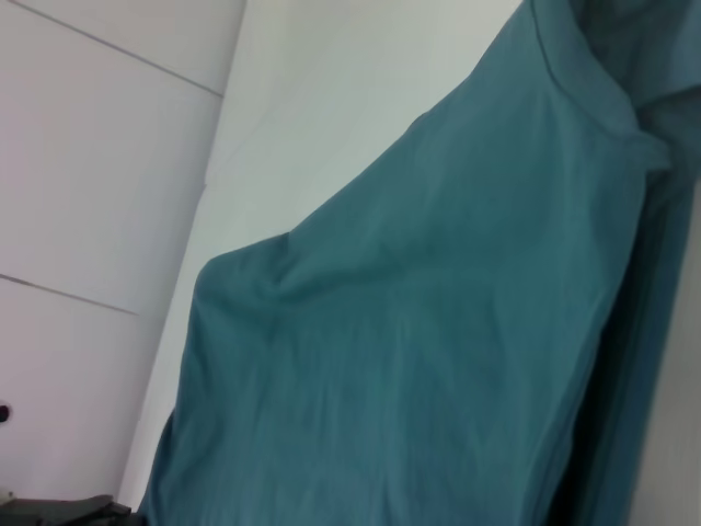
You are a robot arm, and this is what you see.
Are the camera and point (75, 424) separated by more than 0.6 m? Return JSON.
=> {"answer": true}
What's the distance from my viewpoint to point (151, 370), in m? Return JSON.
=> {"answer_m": 0.991}
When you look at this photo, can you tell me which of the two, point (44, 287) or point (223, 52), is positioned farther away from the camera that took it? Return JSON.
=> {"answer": "point (223, 52)"}
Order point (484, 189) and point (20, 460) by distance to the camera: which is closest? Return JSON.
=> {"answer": "point (484, 189)"}
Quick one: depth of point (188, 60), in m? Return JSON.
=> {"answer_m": 1.106}
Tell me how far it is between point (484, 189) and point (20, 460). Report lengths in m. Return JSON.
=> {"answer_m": 0.832}
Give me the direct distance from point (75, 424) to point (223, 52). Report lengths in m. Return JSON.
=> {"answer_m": 0.643}
